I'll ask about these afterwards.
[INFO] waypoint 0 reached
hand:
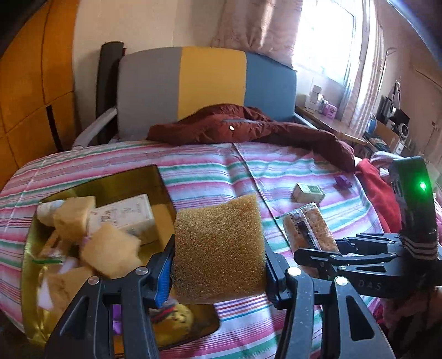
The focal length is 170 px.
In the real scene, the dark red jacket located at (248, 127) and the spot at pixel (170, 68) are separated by 65.5 centimeters, point to point.
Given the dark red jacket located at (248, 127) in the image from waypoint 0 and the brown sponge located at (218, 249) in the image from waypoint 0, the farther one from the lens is the dark red jacket.
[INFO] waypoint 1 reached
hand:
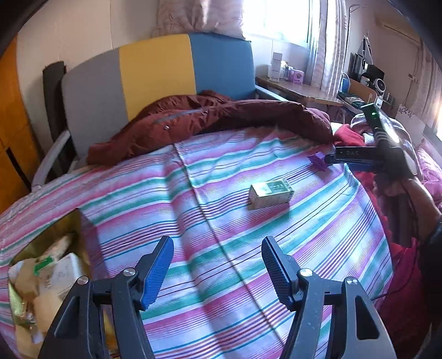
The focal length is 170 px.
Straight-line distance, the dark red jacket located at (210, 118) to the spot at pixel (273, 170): 20.9 centimeters.
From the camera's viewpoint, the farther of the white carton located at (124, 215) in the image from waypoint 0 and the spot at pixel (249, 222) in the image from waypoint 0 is the white carton located at (124, 215) in the image from waypoint 0.
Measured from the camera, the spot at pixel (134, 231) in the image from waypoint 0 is 20.0 centimeters away.
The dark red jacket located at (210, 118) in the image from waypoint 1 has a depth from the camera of 40.6 centimeters.
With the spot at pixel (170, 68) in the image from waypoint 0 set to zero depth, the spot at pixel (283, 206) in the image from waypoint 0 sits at -40.6 centimeters.
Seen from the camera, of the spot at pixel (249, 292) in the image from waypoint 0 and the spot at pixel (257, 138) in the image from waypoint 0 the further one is the spot at pixel (257, 138) in the image from waypoint 0.
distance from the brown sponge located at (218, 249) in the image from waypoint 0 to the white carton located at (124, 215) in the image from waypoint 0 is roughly 16.7 centimeters
